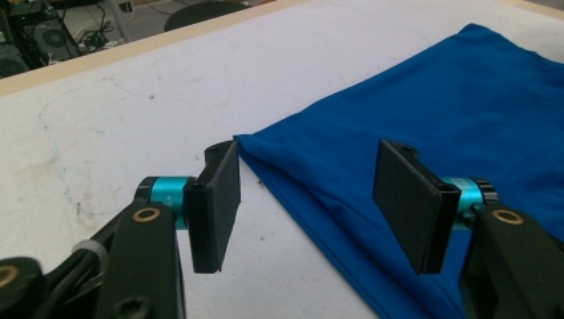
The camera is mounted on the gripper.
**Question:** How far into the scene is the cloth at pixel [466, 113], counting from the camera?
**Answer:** I'd estimate 26.1 centimeters.

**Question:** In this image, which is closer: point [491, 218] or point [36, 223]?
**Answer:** Looks like point [491, 218].

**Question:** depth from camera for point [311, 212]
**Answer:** Depth: 19.4 centimeters.

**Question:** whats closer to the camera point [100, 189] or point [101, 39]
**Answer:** The closer one is point [100, 189].

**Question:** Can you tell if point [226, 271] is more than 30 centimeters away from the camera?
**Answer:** no

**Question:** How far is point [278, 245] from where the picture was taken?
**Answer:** About 18.1 centimeters.

